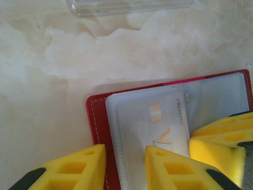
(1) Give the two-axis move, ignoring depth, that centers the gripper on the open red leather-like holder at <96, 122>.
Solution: left: 1.8 cm; up: 1.5 cm
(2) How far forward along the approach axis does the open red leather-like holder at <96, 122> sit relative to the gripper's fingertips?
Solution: 0.9 cm
